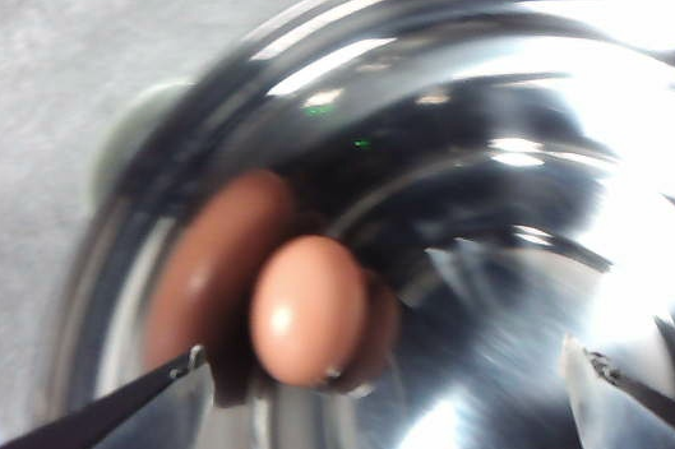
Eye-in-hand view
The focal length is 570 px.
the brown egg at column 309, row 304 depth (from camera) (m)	0.212
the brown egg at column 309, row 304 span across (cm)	4.4
